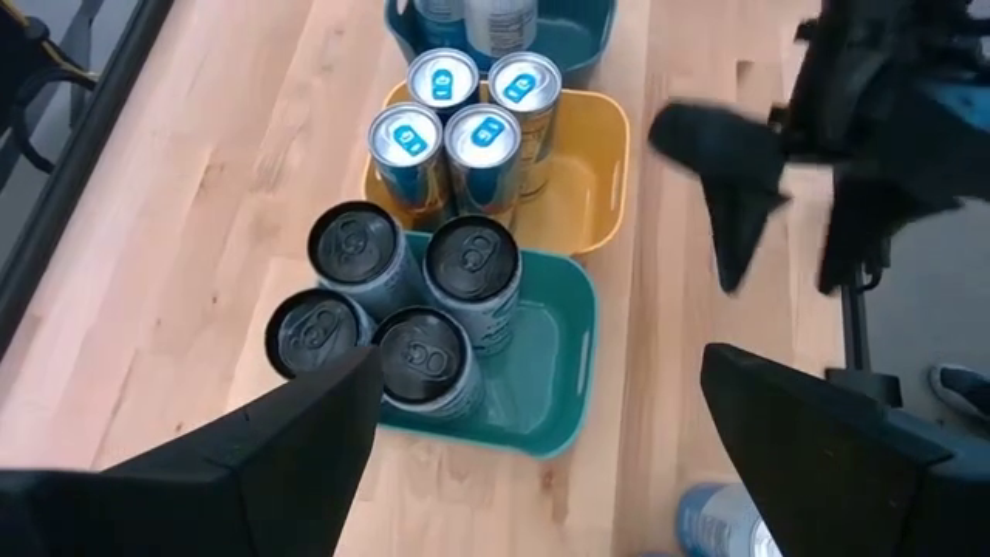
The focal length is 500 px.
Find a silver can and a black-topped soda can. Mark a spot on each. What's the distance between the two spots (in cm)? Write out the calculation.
Silver can: pixel (523, 76), depth ≈ 35.4 cm
Black-topped soda can: pixel (362, 260), depth ≈ 28.9 cm
Offset in the image plane ≈ 16.4 cm
Depth offset = 35.4 - 28.9 = 6.5 cm
Straight-line distance = √(offset in the image plane² + depth offset²) = √(16.4² + 6.5²) = 17.6 cm
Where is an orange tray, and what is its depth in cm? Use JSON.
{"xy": [568, 222], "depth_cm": 46.2}
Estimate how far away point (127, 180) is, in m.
0.488
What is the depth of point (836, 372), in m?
0.411
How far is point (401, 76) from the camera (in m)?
0.524
